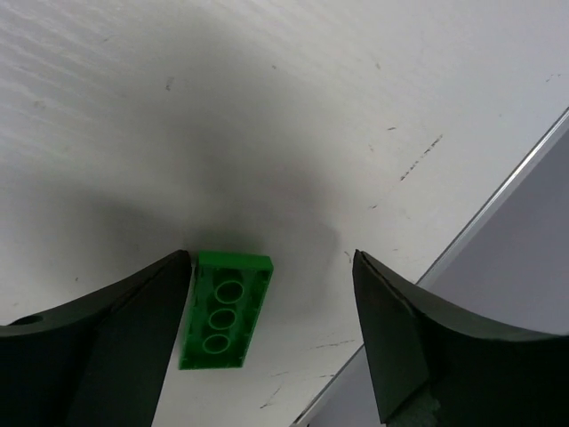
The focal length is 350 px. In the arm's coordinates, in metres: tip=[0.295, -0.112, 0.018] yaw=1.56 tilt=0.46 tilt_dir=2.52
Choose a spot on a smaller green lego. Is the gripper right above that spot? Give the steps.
Smaller green lego: at (232, 280)
Spot straight below the gripper: (269, 255)
Error right in the picture: about -0.018 m
Error up in the picture: about -0.004 m
Picture right, in the arm's axes = (cos(yaw), sin(yaw)) = (cos(1.56), sin(1.56)) = (0.011, 1.000)
Picture up, in the arm's axes = (-sin(yaw), cos(yaw)) = (-1.000, 0.011)
Move = error right * picture right + error up * picture up = -0.018 * (0.011, 1.000) + (-0.004) * (-1.000, 0.011) = (0.004, -0.018) m
Target = tip + move = (0.295, -0.112) + (0.004, -0.018) = (0.299, -0.130) m
Length of the move = sqrt(0.004^2 + (-0.018)^2) = 0.018 m
Lined up (within 0.02 m)? 0.018 < 0.02, so yes
